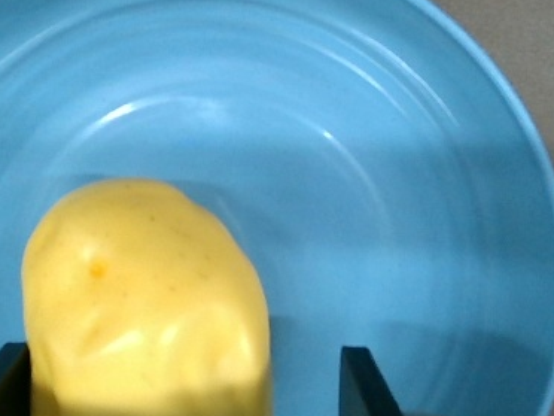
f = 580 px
**Who's closer to the camera, the surface at <283, 200> or the potato at <148, 331>?**
the potato at <148, 331>

**Is the surface at <52, 348> located more distant from the camera compared to the surface at <137, 160>? Reply YES or NO.**
NO

**Which one is closer to the lens, the surface at <526, 172> or the surface at <225, 249>, in this image?**
the surface at <225, 249>

**distance from camera to the surface at <218, 78> in cm?**
approx. 16.1 centimeters

**In the actual world, the surface at <137, 160> is how far from the potato at <148, 331> in cm?**
approx. 5.8 centimeters

